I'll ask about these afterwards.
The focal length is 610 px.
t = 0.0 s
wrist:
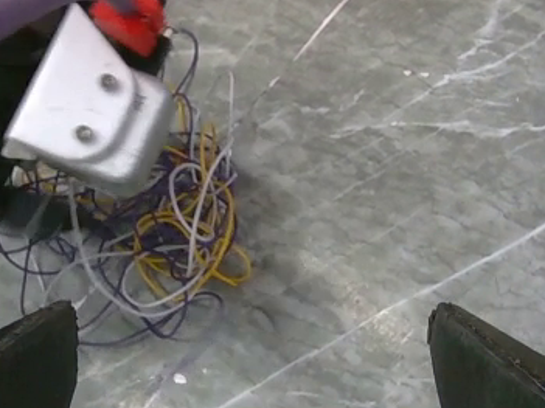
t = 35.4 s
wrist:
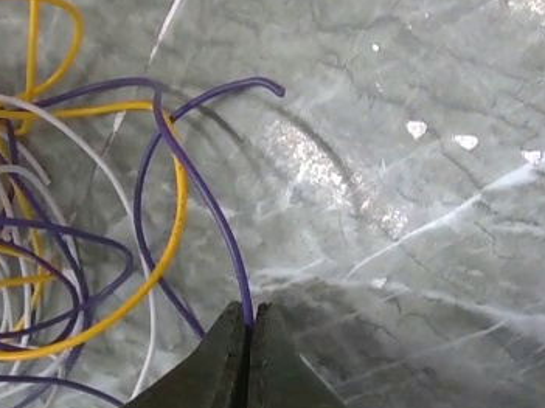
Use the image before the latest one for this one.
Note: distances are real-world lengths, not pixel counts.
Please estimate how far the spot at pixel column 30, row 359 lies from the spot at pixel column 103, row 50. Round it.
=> 13 centimeters
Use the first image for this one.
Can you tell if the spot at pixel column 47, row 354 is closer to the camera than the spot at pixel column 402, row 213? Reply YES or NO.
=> YES
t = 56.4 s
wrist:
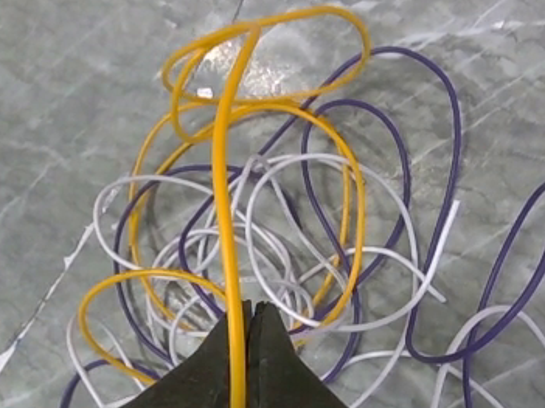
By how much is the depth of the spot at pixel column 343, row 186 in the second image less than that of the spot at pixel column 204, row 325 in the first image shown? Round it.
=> 21 centimeters
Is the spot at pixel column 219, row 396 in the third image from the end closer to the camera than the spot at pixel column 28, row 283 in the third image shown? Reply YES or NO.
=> NO
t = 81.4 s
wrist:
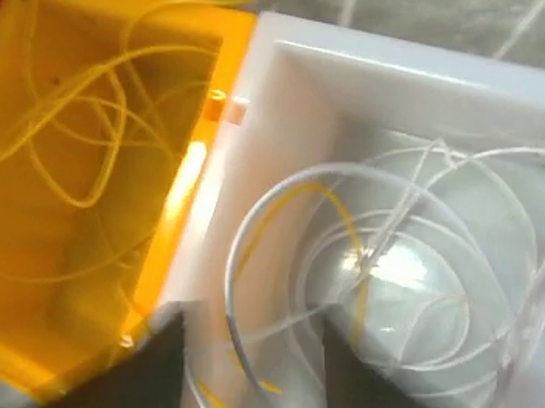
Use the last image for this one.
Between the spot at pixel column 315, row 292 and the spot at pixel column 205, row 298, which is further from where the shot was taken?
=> the spot at pixel column 315, row 292
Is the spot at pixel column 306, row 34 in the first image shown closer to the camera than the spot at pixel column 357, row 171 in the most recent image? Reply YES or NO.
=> NO
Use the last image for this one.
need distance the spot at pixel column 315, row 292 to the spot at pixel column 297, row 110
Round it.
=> 8 centimeters
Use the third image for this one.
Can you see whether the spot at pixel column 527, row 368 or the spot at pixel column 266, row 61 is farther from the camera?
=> the spot at pixel column 266, row 61
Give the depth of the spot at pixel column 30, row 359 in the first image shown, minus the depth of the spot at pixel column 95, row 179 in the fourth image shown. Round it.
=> -20 centimeters
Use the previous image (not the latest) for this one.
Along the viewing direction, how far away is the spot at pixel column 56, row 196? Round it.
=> 25 centimeters
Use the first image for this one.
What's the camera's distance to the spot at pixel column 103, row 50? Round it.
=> 21 centimeters
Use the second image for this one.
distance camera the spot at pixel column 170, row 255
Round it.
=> 16 centimeters
